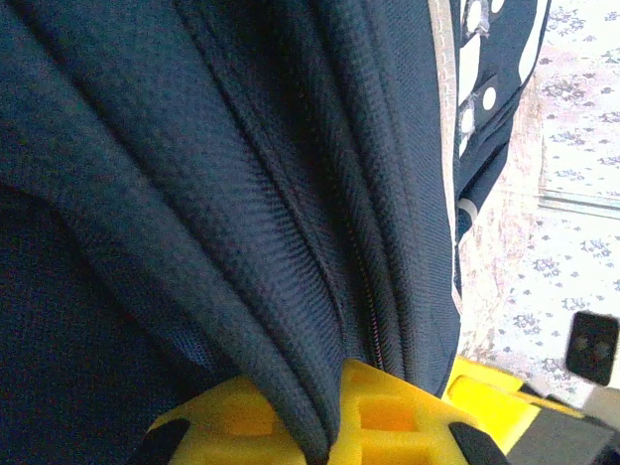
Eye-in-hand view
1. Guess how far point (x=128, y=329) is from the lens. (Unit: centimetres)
About 7.3 centimeters
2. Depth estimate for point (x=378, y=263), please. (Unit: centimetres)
About 7.3 centimeters
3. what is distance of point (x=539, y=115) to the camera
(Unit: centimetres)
About 57.7 centimeters
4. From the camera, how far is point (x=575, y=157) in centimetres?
About 64.3 centimeters
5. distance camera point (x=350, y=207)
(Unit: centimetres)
About 6.7 centimeters
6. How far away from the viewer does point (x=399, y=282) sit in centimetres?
About 7.5 centimeters
